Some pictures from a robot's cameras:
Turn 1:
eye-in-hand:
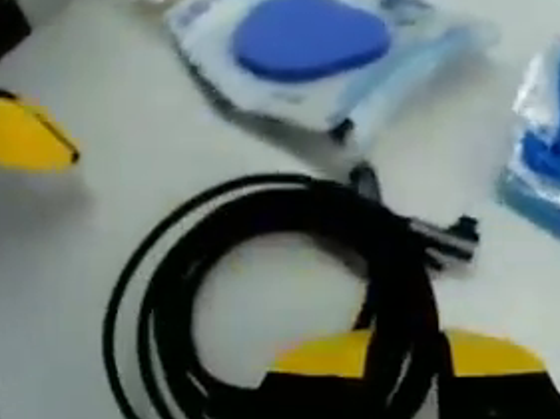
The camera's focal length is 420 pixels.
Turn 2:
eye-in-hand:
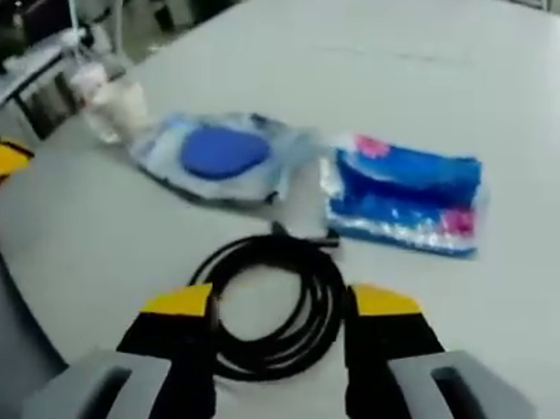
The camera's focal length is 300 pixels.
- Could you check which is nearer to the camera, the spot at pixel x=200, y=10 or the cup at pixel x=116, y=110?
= cup at pixel x=116, y=110
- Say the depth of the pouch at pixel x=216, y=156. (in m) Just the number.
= 0.30
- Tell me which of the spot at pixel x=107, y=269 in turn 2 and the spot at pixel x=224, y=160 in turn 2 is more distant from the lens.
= spot at pixel x=224, y=160 in turn 2
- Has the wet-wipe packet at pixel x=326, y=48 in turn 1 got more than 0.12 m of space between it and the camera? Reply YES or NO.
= YES.
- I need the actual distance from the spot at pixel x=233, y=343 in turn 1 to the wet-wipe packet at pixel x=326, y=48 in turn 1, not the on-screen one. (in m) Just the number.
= 0.15
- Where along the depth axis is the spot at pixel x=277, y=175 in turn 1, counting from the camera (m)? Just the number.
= 0.18
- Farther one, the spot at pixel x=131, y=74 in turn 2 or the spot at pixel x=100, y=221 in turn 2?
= spot at pixel x=131, y=74 in turn 2
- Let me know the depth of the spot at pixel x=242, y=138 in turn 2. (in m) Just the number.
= 0.31
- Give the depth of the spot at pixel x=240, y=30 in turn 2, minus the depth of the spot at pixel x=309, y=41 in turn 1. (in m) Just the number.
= 0.41
